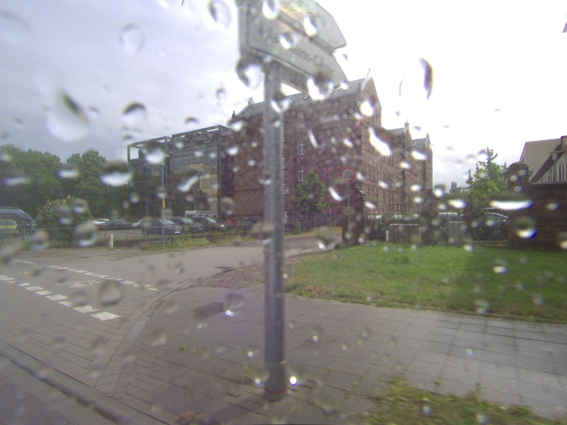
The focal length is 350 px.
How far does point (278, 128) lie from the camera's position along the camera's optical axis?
9.13 feet

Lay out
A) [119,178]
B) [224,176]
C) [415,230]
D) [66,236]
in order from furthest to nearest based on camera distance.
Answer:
1. [119,178]
2. [224,176]
3. [66,236]
4. [415,230]

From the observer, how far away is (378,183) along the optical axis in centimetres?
5241

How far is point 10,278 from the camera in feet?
29.0

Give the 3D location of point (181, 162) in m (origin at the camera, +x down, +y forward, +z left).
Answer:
(-8.97, 65.39, 19.03)

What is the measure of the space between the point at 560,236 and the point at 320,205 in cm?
3006

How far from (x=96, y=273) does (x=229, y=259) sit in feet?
14.4

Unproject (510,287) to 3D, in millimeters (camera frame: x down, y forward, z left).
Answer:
(1269, 6012, -3984)

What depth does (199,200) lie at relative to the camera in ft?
208

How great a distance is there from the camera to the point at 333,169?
48710 millimetres

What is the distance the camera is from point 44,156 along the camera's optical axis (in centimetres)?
7535

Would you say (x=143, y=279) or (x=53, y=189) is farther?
(x=53, y=189)

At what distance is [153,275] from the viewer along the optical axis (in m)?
9.39

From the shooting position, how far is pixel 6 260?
13659 mm

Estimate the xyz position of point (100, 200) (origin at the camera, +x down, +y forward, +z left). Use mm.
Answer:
(-2126, 63713, 33217)

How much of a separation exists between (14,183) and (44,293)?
63.2 m

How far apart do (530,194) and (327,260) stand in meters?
7.35

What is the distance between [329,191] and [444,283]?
4261 cm

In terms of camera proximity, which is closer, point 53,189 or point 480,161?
point 480,161

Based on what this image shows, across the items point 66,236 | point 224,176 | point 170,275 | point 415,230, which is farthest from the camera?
point 224,176

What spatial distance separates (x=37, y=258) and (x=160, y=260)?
20.3ft

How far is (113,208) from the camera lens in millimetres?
65571

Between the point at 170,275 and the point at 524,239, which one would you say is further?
the point at 524,239
